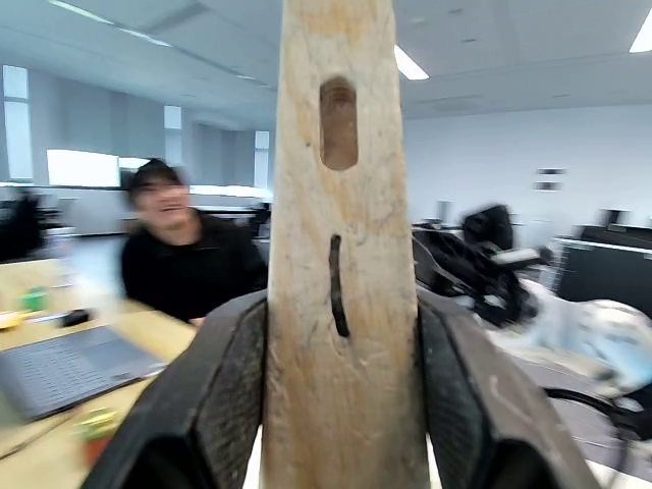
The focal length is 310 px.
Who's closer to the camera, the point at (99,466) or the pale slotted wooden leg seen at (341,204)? point at (99,466)
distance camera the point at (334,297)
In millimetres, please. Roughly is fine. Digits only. 79
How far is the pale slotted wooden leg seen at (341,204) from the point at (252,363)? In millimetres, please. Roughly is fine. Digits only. 46
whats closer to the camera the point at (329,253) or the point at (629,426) point at (329,253)
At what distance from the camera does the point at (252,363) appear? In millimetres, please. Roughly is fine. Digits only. 73
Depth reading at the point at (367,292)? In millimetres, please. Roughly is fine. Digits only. 79
